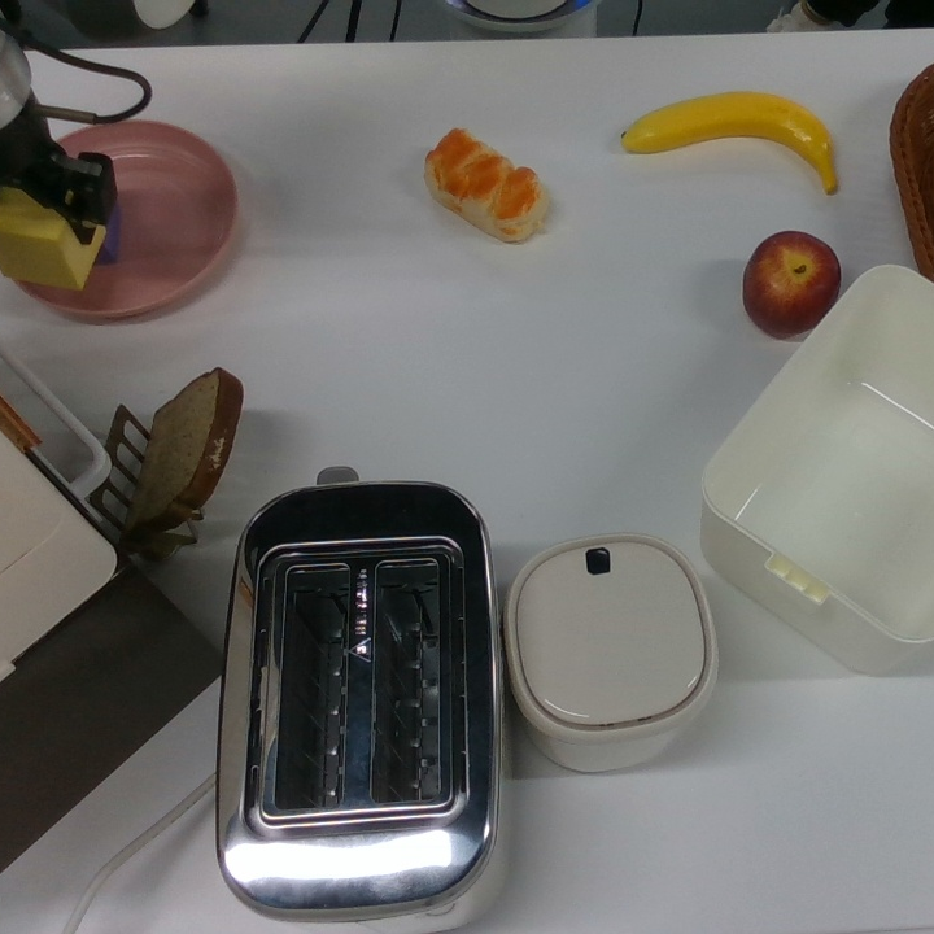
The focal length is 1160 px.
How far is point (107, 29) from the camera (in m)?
0.646
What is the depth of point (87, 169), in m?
0.801
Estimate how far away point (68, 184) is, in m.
0.832
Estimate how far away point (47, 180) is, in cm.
80.3
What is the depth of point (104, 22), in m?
0.639
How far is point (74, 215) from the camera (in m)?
0.845
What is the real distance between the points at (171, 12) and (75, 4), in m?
0.052
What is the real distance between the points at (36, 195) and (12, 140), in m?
0.076
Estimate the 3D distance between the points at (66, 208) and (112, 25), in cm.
22.9
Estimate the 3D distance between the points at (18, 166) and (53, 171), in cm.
3.1
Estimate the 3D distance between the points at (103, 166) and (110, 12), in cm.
19.2
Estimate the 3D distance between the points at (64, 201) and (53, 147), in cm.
5.2
